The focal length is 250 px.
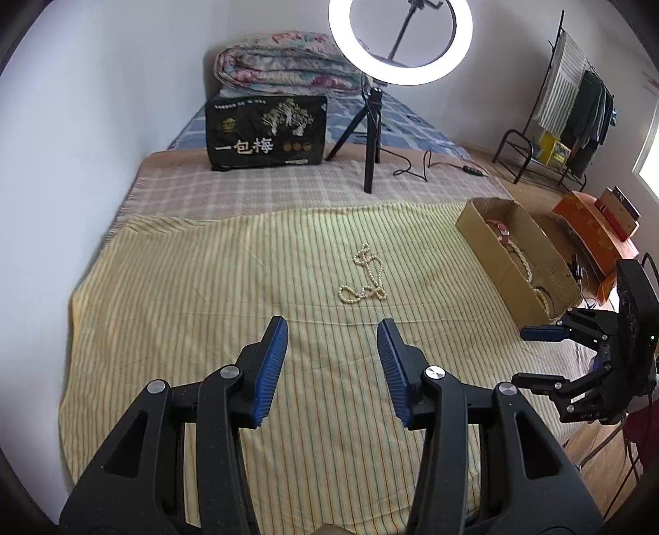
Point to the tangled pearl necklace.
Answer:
[377,291]

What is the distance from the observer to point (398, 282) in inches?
12.78

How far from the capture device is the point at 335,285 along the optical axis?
1.020 feet

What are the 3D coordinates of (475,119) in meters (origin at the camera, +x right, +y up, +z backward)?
(1.211, 1.172, -1.620)

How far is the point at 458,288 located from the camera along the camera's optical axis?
13.08 inches

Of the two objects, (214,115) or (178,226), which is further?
(214,115)

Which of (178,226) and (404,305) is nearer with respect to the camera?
(404,305)

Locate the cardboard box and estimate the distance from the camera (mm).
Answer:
(484, 251), 361 mm

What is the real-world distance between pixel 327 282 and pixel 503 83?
229.3 centimetres

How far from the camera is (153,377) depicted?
7.62 inches

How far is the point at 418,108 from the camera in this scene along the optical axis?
1.543 meters

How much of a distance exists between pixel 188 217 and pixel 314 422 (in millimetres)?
333

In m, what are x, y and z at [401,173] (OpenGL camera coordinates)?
(0.159, 0.193, -0.531)

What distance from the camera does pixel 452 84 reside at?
138.4 cm

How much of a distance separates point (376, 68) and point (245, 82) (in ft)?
2.598

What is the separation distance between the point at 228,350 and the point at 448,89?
2050mm

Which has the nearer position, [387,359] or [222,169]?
[387,359]

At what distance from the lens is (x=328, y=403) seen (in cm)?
21.8

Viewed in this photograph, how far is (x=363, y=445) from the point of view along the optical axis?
19.3 centimetres
